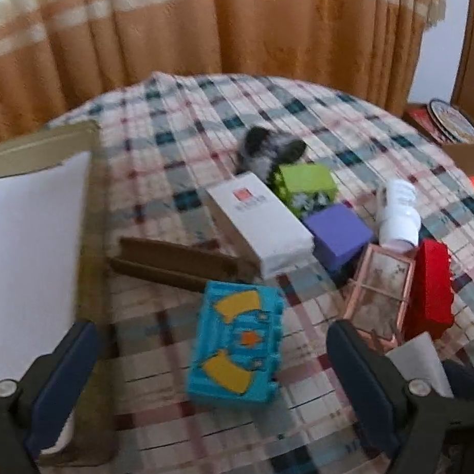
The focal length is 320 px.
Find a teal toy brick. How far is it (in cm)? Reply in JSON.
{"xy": [236, 358], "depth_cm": 14.2}
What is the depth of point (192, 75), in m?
0.563
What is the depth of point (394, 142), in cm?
28.5
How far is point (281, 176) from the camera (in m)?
0.229
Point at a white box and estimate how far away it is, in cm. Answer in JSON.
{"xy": [247, 212], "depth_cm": 21.1}
